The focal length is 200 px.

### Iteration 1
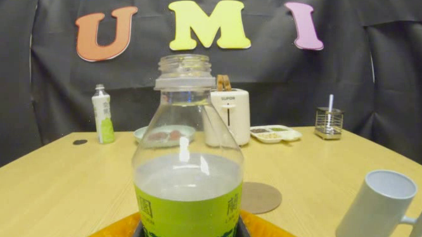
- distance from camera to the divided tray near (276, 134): 24.5in.
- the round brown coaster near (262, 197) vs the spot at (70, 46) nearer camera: The round brown coaster near (262, 197).
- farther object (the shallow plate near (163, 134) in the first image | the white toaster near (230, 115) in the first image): The white toaster.
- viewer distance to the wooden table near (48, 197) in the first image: 9.7in.

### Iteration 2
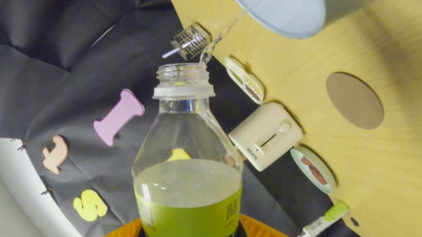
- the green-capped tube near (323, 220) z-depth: 20.1in.
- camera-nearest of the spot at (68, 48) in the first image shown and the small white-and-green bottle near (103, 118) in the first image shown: The small white-and-green bottle near (103, 118) in the first image shown.

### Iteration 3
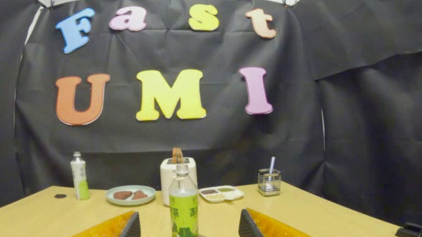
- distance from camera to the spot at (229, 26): 45.0in.
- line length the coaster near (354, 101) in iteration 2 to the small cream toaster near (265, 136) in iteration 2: 10.7in.
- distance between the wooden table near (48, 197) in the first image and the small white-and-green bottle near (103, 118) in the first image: 15.0in.
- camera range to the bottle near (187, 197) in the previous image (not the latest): 3.5in.
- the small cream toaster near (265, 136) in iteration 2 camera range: 19.5in.
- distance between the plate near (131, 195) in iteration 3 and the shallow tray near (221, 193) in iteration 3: 14.0in.
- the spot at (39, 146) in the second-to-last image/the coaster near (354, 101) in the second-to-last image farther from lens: The spot at (39, 146) in the second-to-last image.
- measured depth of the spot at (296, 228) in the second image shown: 29.2in.
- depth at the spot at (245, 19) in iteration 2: 14.0in.
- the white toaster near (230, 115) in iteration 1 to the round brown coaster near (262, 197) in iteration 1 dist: 11.3in.
